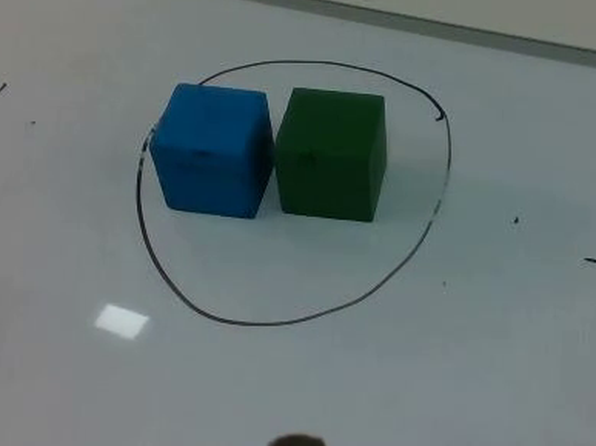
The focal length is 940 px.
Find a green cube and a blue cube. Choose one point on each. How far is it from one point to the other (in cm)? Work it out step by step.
Green cube: at (331, 131), depth ~ 47.8 cm
Blue cube: at (211, 142), depth ~ 47.8 cm
Offset across the image ~ 6.1 cm
Depth offset = 47.8 - 47.8 = 0.0 cm
Distance = sqrt(offset across the image**2 + depth offset**2) = sqrt(6.1**2 + 0.0**2) = 6.1 cm
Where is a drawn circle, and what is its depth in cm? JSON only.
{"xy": [188, 226], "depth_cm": 51.0}
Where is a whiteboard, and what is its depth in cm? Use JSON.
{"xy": [519, 405], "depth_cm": 42.8}
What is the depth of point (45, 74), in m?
0.602
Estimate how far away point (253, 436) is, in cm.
42.3
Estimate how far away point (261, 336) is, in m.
0.460
